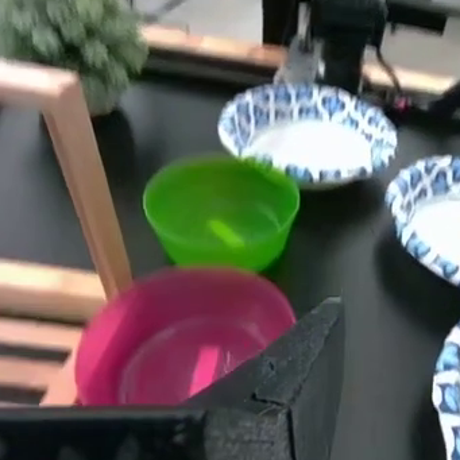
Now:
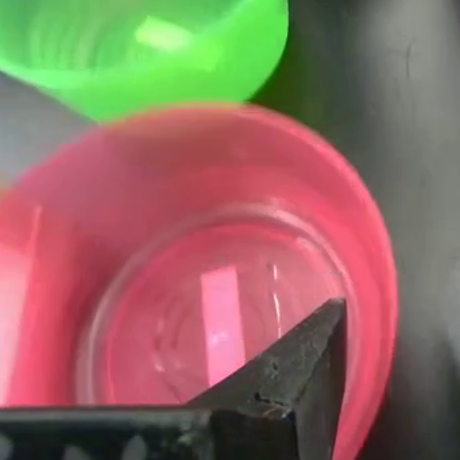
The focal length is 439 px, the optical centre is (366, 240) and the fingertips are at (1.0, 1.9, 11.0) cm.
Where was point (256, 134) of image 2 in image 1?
[258, 290]
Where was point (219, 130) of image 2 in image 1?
[242, 284]
